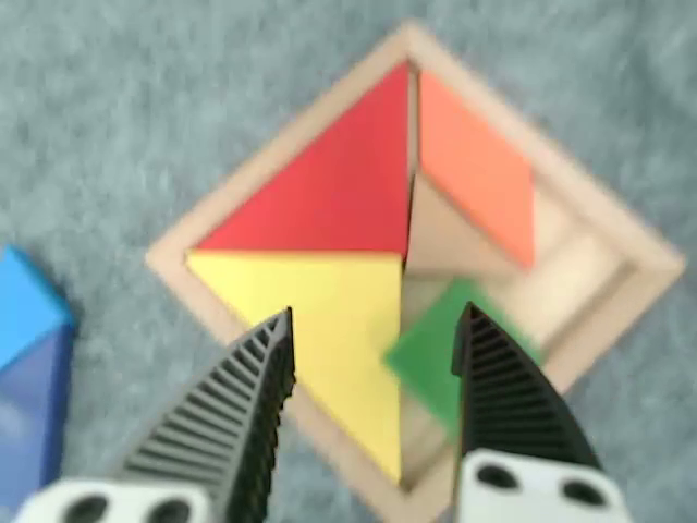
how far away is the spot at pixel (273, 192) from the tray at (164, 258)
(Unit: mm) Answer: Straight line: 41 millimetres.
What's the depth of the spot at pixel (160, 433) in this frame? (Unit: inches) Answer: Around 3.3 inches.
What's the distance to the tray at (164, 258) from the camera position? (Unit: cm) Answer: Looks like 15.9 centimetres.
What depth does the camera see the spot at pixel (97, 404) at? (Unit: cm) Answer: Looks like 16.0 centimetres.
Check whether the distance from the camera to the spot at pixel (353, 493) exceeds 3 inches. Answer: Yes
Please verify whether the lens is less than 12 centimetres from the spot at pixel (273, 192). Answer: No
